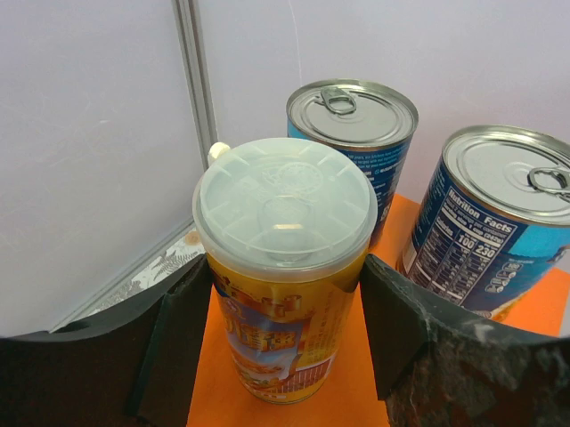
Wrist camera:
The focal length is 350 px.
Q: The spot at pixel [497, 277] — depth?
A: I'd say 7.4 inches.
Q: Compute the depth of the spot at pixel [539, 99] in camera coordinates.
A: The spot at pixel [539, 99] sits about 14.3 inches away.
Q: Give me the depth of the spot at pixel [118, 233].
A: Close to 26.3 inches.
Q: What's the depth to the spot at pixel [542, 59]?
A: 13.5 inches from the camera.
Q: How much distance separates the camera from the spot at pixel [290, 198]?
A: Around 4.6 inches.
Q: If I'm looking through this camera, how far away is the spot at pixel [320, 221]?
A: The spot at pixel [320, 221] sits about 4.4 inches away.
